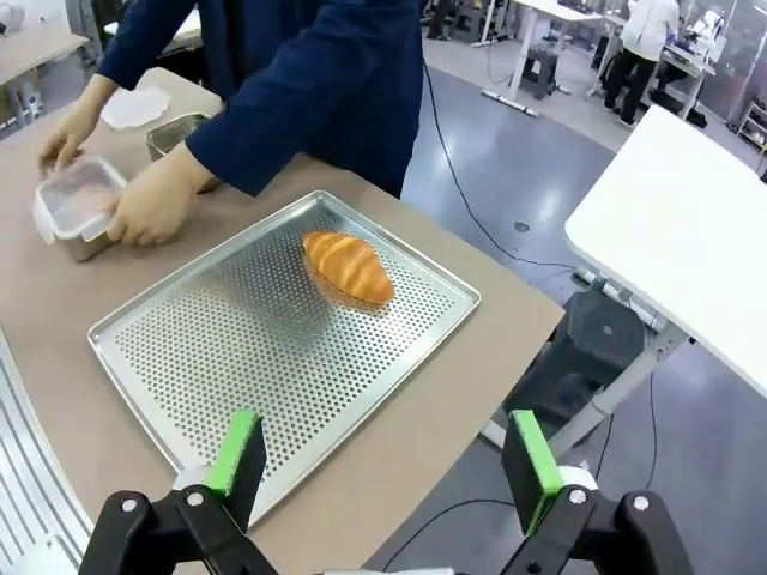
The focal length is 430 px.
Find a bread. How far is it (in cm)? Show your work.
Pixel: (344, 258)
Edge pixels: (333, 284), (367, 244)
Size in pixels = √((367 − 333)² + (284 − 244)²) = 52 px
Physical size ≈ 6.5 cm
Depth = focal length × physical size ÷ size in pixels = 430 × 6.5 ÷ 52 = 53.8 cm
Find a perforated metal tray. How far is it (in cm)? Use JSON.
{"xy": [243, 330], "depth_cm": 48.7}
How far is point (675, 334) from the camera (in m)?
0.717
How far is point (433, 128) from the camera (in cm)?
263.3
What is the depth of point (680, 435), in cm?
141.4
